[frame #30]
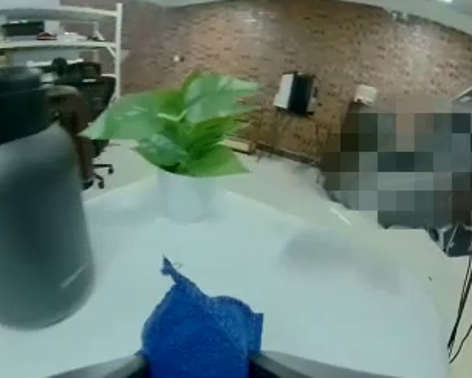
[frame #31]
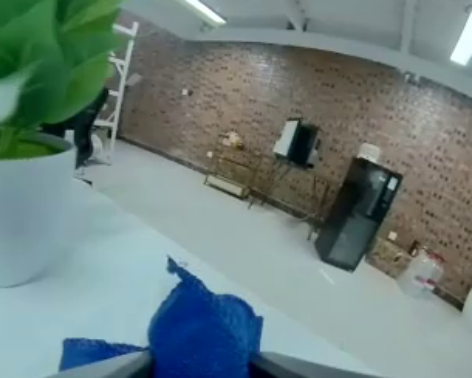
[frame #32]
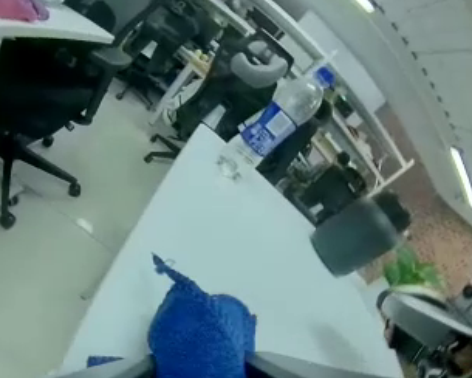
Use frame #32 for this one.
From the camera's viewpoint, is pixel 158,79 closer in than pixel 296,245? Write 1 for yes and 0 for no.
0
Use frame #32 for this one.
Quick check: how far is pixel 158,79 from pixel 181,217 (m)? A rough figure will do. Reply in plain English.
The distance is about 2.8 m.
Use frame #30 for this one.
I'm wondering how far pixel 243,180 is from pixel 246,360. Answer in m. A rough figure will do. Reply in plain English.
I get 2.7 m.
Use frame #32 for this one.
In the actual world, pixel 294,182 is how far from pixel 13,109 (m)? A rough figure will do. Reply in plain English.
Approximately 2.6 m.
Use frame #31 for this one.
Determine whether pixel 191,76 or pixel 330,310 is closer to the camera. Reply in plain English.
pixel 330,310
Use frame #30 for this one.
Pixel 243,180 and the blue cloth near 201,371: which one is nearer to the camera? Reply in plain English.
That's the blue cloth near 201,371.
